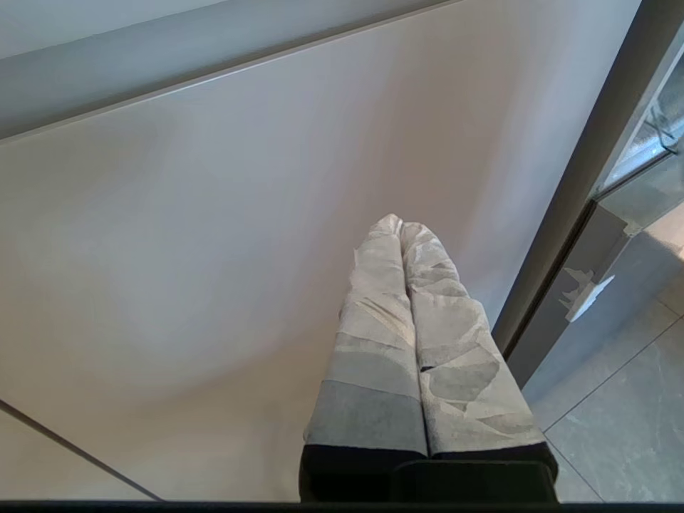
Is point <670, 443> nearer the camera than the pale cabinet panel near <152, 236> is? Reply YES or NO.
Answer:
NO.
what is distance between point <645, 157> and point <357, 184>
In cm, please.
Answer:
Roughly 43.3 cm.
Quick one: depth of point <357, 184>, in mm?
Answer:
Roughly 304 mm.
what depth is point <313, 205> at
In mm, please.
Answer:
Roughly 291 mm.
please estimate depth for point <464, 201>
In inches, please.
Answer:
Roughly 15.7 in.
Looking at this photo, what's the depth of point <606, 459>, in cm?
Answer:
Roughly 106.2 cm.
